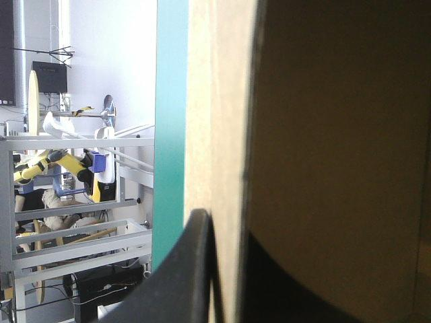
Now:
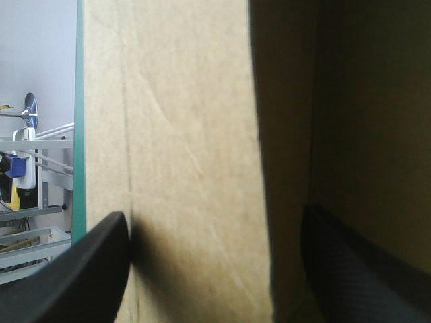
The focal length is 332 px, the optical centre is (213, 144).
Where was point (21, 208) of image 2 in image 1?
[102, 200]
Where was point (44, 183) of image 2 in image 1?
[121, 178]
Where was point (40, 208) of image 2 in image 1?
[118, 201]
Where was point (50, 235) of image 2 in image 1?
[126, 227]
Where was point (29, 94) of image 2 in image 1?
[108, 96]
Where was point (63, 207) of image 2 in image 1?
[138, 201]
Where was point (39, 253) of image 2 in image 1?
[117, 243]
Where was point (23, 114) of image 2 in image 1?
[102, 114]
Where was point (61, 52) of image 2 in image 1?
[136, 56]
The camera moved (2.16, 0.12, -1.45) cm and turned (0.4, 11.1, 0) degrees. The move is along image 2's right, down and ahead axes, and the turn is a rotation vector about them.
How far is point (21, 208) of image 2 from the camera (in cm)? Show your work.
In image 1: (102, 200)
Lens distortion: small
Without the rotation = (102, 200) rotated by (-0.4, -11.1, 0) degrees = (24, 208)
Parallax in x = 24 - 21 = 3 px, too small to triangulate
Depth ~ 374.1 cm
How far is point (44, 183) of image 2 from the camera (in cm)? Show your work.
In image 1: (121, 178)
Lens distortion: small
Without the rotation = (121, 178) rotated by (-0.4, -11.1, 0) degrees = (47, 183)
Parallax in x = 47 - 44 = 3 px, too small to triangulate
Depth ~ 376.3 cm
